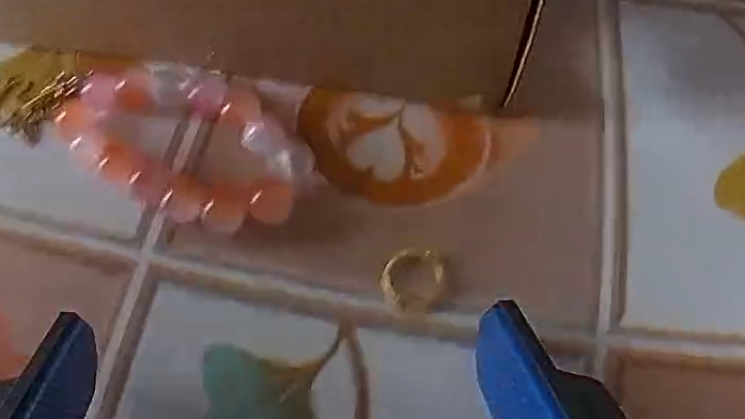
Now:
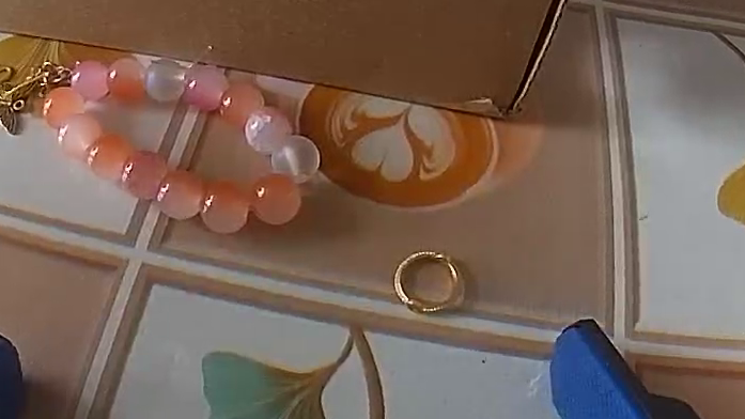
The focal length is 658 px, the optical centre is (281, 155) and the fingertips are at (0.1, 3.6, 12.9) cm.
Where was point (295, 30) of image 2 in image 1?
[288, 36]
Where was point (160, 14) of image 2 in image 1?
[160, 24]
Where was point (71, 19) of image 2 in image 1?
[80, 31]
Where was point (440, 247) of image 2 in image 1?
[427, 245]
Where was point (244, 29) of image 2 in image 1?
[240, 36]
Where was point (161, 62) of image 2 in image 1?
[167, 70]
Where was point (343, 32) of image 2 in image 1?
[333, 37]
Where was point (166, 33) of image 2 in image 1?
[169, 40]
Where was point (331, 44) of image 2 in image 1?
[323, 48]
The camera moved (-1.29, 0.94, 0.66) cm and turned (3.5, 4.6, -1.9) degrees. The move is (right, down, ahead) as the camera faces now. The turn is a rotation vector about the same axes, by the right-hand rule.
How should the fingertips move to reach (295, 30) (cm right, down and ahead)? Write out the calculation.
In image 1: (288, 36)
Lens distortion: small
Without the rotation = (288, 36) rotated by (-3.5, -4.6, 1.9) degrees = (239, 76)
Disparity in x = 239 - 295 = -56 px
Pixels from centre = 239 - 281 = -42 px
Depth = (focal length × move right - pixels from centre × move ahead) / disparity = (658 × (-1.29) - (-42) × 0.66) / (-56) = (-848.82 - (-27.72)) / (-56) = -821.1 / (-56) = 14.7 cm
Right of the camera = (x - centre x) × depth / focal length = (295 - 281) × 14.7 / 658 = 0.3 cm
Down from the camera = (y - centre y) × depth / focal length = (30 - 155) × 14.7 / 658 = -2.8 cm
From the fingertips = (right, down, depth) - fingertips = (0.3, -2.8, 14.7) - (0.1, 3.6, 12.9) = (0.2, -6.4, 1.8) cm
Is that point where the fingertips would close? no
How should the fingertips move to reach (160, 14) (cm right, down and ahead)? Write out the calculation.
In image 1: (160, 24)
Lens distortion: small
Without the rotation = (160, 24) rotated by (-3.5, -4.6, 1.9) degrees = (110, 59)
Disparity in x = 110 - 160 = -50 px
Pixels from centre = 110 - 281 = -171 px
Depth = (focal length × move right - pixels from centre × move ahead) / disparity = (658 × (-1.29) - (-171) × 0.66) / (-50) = (-848.82 - (-112.86)) / (-50) = -735.96 / (-50) = 14.7 cm
Right of the camera = (x - centre x) × depth / focal length = (160 - 281) × 14.7 / 658 = -2.7 cm
Down from the camera = (y - centre y) × depth / focal length = (14 - 155) × 14.7 / 658 = -3.1 cm
From the fingertips = (right, down, depth) - fingertips = (-2.7, -3.1, 14.7) - (0.1, 3.6, 12.9) = (-2.8, -6.7, 1.8) cm
Is that point where the fingertips would close? no
